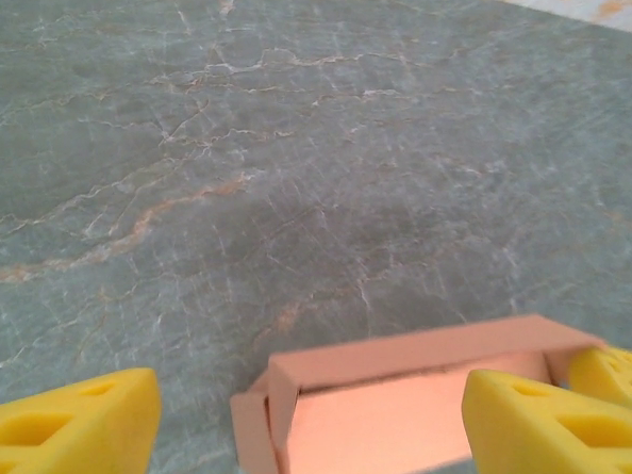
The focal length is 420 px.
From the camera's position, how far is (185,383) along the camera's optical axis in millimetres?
250

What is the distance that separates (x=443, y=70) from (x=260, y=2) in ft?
0.606

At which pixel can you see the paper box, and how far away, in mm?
[385,414], 185 mm

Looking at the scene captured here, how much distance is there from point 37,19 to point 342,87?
9.11 inches

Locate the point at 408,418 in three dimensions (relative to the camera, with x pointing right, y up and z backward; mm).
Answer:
(41, -81, -188)

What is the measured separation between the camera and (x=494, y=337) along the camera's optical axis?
8.07 inches

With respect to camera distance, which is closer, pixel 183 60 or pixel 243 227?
pixel 243 227

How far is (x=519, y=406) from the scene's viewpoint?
73 millimetres

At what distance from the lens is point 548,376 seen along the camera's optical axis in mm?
213

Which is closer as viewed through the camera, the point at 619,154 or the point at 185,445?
the point at 185,445

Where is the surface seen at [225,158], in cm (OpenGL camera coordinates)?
(-6.6, 5.7, -30.3)

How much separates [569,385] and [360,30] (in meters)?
0.332

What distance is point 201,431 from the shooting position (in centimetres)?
24.6

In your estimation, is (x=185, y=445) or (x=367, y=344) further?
(x=185, y=445)

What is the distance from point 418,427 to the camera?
18.9cm

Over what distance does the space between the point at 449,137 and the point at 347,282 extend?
0.177 metres

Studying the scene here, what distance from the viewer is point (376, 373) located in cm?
15.7

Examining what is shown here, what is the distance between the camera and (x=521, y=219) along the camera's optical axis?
1.262ft
